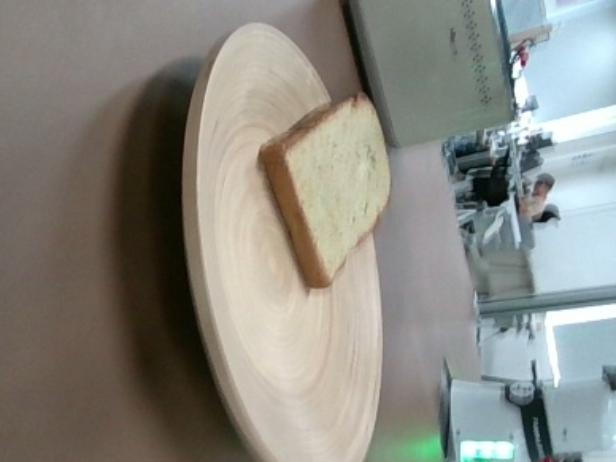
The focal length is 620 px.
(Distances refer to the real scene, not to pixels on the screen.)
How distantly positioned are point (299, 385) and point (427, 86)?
1.871ft

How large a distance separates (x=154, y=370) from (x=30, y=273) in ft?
0.290

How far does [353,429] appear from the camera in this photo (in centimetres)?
44.6

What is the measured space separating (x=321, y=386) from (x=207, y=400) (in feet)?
0.407

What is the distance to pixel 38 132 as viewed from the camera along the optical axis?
253 mm

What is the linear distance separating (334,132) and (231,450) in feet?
0.861

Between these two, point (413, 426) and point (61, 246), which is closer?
point (61, 246)

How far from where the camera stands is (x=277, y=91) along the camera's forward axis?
1.476 ft

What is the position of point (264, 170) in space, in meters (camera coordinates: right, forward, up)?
(-0.031, 0.430, 0.041)

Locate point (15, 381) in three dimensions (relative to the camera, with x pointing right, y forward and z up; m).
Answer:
(-0.108, 0.214, -0.056)

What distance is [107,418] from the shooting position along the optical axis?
25.6 cm

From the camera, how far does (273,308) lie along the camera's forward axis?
0.407m

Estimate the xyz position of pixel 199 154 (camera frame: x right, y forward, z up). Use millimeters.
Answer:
(-52, 290, 36)

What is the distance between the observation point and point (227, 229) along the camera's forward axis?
14.48 inches

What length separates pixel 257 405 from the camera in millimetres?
316

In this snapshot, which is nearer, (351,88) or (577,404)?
(351,88)

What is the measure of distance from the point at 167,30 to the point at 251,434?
245mm

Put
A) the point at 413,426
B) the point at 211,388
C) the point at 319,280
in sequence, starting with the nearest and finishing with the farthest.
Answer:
the point at 211,388, the point at 319,280, the point at 413,426

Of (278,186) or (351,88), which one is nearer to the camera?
(278,186)

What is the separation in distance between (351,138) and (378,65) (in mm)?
370

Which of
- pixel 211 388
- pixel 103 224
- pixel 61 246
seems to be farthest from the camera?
pixel 211 388

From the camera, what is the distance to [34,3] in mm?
267

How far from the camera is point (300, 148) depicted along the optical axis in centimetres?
43.9
